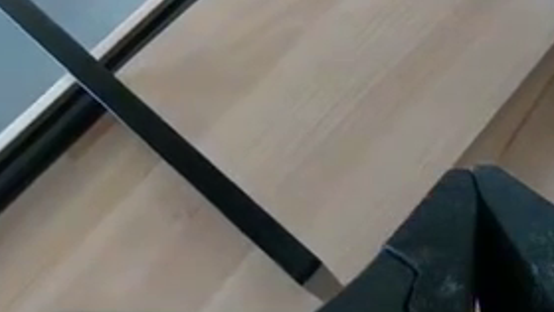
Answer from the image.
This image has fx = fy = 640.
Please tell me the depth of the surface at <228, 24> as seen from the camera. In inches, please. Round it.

16

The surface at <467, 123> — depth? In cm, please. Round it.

37

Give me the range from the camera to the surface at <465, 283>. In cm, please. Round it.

7

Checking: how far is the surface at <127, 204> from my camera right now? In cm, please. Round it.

44

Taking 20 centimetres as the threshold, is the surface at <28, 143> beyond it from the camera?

Yes.

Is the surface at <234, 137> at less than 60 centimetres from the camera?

Yes.

